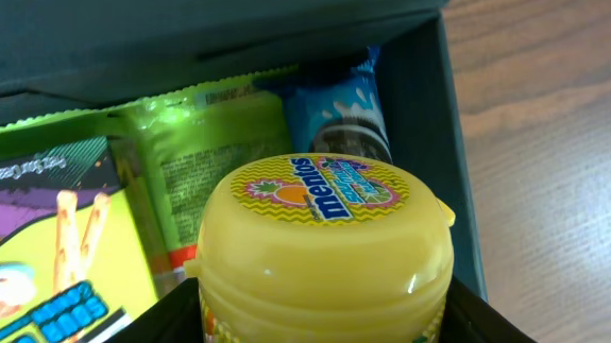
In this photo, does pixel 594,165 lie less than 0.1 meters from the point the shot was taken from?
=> No
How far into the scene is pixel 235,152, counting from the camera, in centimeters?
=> 15.4 centimeters
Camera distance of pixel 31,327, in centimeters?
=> 11.8 centimeters
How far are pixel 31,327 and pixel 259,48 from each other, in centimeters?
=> 11.8 centimeters
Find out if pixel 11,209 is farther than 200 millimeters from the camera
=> No
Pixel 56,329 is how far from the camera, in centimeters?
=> 11.9 centimeters
